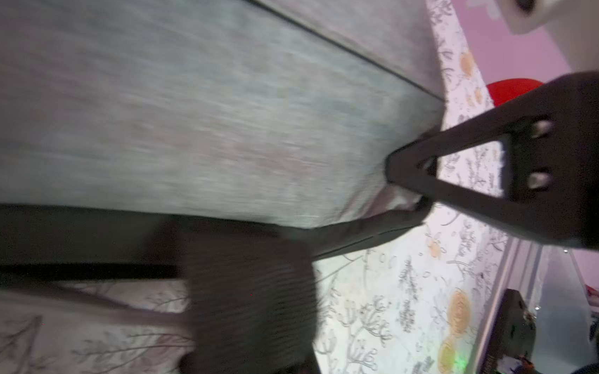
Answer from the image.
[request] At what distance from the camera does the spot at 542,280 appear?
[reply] ~12.0 inches
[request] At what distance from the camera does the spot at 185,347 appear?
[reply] ~4.0 inches
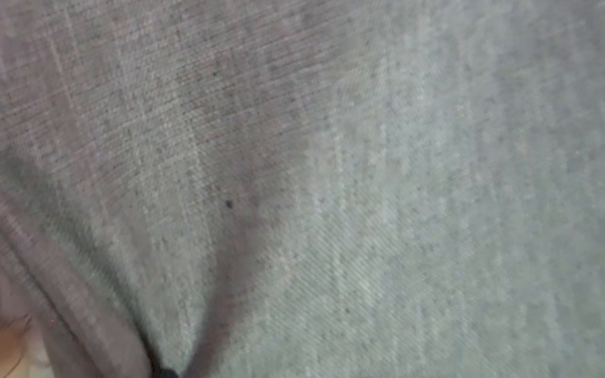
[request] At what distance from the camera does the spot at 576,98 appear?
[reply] ~4.7 inches
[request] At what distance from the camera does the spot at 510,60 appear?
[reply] ~4.3 inches
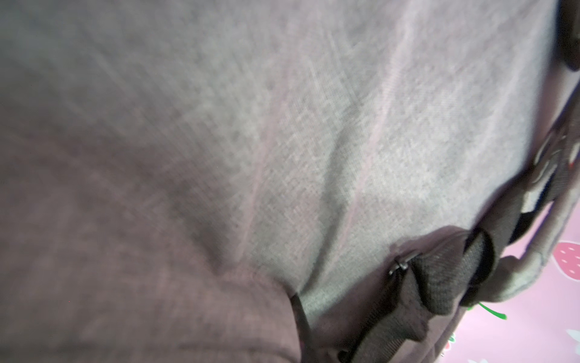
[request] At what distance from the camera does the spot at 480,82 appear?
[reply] ~3.2 inches
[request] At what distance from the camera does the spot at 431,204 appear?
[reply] ~4.0 inches
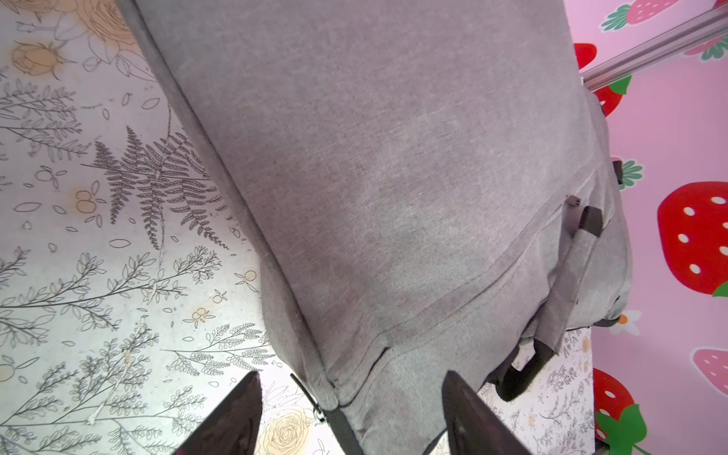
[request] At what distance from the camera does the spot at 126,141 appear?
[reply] ~6.7 inches
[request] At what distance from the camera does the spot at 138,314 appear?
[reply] ~6.7 inches
